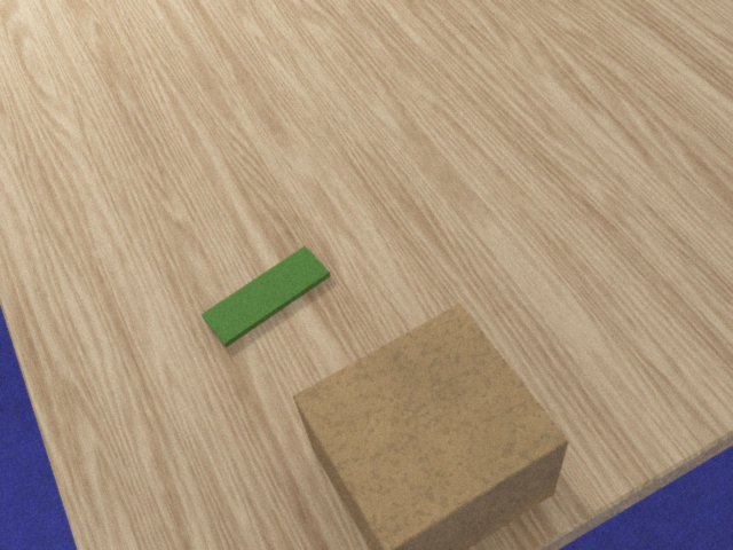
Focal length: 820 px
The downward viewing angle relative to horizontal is 55°.
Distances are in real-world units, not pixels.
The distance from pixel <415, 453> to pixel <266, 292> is 193 millimeters.
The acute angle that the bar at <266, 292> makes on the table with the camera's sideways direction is 38°.
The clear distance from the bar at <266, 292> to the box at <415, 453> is 97 millimeters.
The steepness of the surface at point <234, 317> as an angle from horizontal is 0°.
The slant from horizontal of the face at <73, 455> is 0°.
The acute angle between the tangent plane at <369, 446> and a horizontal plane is 0°.
